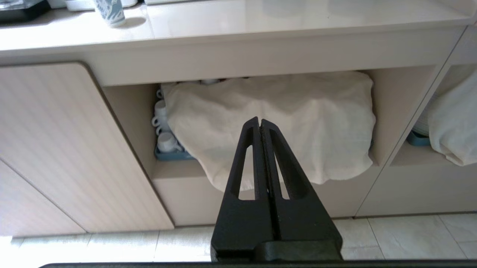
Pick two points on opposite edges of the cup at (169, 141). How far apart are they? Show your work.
Real size ≈ 7.0 cm
Endpoints: (169, 133), (169, 152)
Size in the image = 152 - 133 = 19 px
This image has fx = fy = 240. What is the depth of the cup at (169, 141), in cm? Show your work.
Depth = focal length · real size / size in the image = 240 · 7.0 / 19 = 88.4 cm
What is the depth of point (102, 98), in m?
0.590
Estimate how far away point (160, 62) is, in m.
0.536
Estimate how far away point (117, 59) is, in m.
0.528
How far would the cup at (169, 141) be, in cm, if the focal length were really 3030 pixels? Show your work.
Depth = focal length · real size / size in the image = 3030 · 7.0 / 19 = 1116.3 cm
